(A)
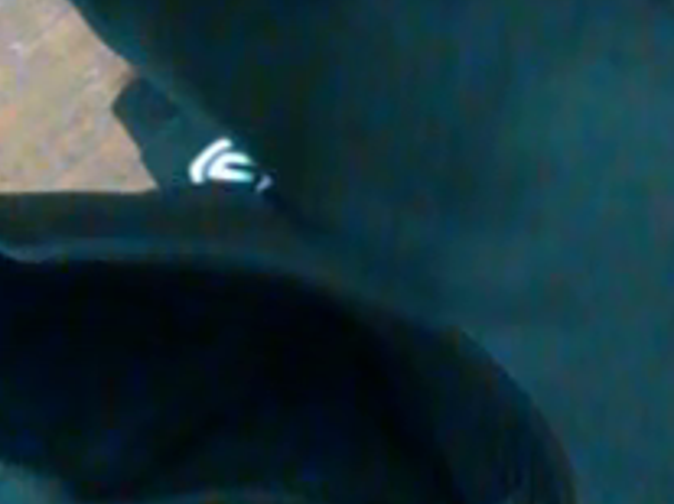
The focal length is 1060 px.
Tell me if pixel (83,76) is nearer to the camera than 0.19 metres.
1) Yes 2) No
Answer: 2
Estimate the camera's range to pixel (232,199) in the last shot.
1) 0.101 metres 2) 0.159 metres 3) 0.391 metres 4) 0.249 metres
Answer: 4
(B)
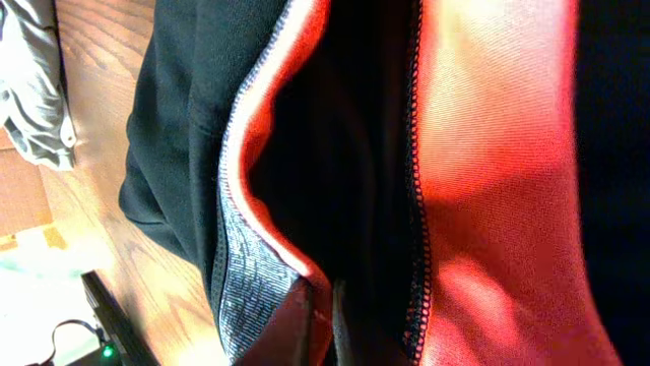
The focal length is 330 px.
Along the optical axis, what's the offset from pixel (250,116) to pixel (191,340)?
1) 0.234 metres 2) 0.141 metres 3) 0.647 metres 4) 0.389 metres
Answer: 1
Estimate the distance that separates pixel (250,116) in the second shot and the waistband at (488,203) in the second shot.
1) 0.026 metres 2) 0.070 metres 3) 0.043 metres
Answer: 2
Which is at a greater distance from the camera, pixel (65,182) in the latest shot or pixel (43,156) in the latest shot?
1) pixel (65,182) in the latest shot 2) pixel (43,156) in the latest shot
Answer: 1
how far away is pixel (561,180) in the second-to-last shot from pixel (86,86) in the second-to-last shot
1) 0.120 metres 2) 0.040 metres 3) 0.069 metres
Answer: 1
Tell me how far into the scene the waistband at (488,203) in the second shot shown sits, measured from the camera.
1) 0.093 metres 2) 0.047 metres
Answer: 1
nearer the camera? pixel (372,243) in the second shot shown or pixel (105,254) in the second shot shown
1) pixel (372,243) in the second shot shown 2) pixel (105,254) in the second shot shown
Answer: 1
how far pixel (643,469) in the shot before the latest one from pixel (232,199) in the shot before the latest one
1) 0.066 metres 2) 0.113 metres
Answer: 2
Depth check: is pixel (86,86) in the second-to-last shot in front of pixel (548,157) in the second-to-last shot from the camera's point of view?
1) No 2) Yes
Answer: 1
